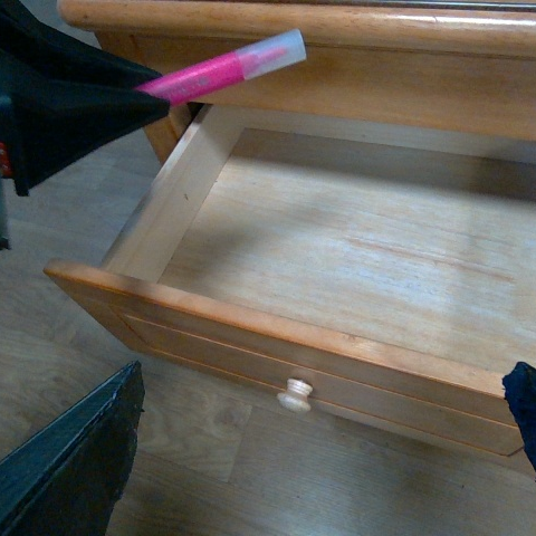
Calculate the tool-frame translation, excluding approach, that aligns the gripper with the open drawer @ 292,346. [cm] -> 0.2 cm to the left, 10.0 cm down.
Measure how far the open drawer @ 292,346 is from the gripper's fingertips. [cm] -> 16.5 cm.
